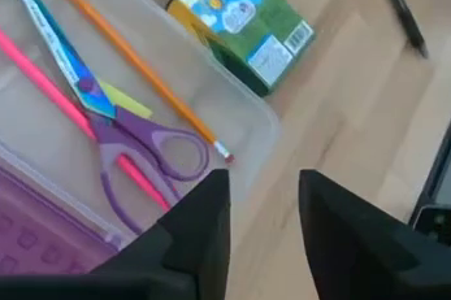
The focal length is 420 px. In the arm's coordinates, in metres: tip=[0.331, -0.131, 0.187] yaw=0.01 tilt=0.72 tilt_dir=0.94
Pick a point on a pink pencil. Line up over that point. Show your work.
Pink pencil: pixel (43, 81)
Going straight down, the gripper lands at: (112, 200)
Offset right in the image ≈ -0.046 m
Offset up in the image ≈ 0.073 m
Image right, in the arm's axes = (cos(yaw), sin(yaw)) = (cos(0.01), sin(0.01)) = (1.000, 0.010)
Image up, in the arm's axes = (-sin(yaw), cos(yaw)) = (-0.010, 1.000)
Move = offset right · image right + offset up · image up = -0.046 · (1.000, 0.010) + 0.073 · (-0.010, 1.000) = (-0.047, 0.073) m
Goal = tip + move = (0.331, -0.131) + (-0.047, 0.073) = (0.284, -0.058) m
Length of the move = √((-0.047)² + 0.073²) = 0.087 m
Lined up to begin with (within 0.02 m)? 0.087 ≥ 0.02, so no
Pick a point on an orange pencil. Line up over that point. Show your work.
Orange pencil: pixel (134, 61)
Going straight down, the gripper lands at: (112, 200)
Offset right in the image ≈ 0.011 m
Offset up in the image ≈ 0.095 m
Image right, in the arm's axes = (cos(yaw), sin(yaw)) = (cos(0.01), sin(0.01)) = (1.000, 0.010)
Image up, in the arm's axes = (-sin(yaw), cos(yaw)) = (-0.010, 1.000)
Move = offset right · image right + offset up · image up = 0.011 · (1.000, 0.010) + 0.095 · (-0.010, 1.000) = (0.010, 0.095) m
Goal = tip + move = (0.331, -0.131) + (0.010, 0.095) = (0.341, -0.036) m
Length of the move = √(0.010² + 0.095²) = 0.096 m
Lined up to begin with (within 0.02 m)? 0.096 ≥ 0.02, so no
